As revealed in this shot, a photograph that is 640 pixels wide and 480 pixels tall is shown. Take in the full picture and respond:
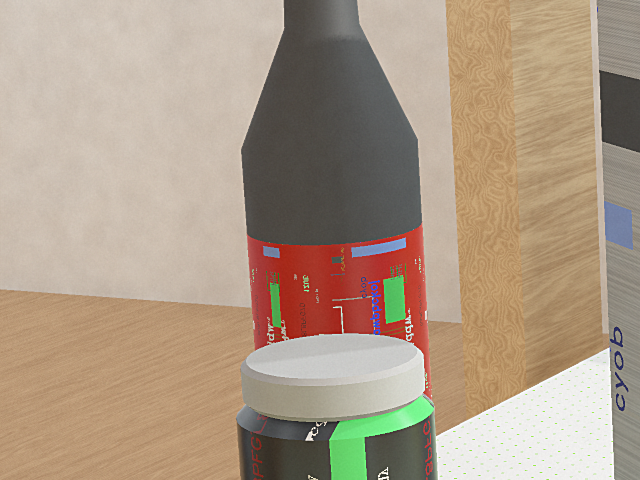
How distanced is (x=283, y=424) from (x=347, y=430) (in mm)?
22

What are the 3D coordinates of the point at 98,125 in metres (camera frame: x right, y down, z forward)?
(-0.472, -0.244, 4.770)

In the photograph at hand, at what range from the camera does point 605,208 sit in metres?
0.85

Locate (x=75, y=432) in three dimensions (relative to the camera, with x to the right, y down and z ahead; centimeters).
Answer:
(-42.0, 33.1, 384.8)

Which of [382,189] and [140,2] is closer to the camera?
[382,189]

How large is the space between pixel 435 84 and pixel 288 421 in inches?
142.67

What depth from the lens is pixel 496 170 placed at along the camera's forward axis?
333.4cm

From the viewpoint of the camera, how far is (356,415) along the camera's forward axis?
2.451ft

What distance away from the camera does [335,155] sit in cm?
92.4

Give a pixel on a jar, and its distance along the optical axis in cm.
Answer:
(336, 411), 74.6 cm

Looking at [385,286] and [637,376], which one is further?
[385,286]

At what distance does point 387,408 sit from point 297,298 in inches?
7.64

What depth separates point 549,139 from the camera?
3.39 metres

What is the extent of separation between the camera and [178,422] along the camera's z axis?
12.693 ft

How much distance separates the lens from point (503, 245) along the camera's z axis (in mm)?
3354

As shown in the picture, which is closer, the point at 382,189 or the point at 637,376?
the point at 637,376

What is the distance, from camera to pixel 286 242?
93.7 centimetres

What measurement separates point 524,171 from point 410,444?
2.60 meters
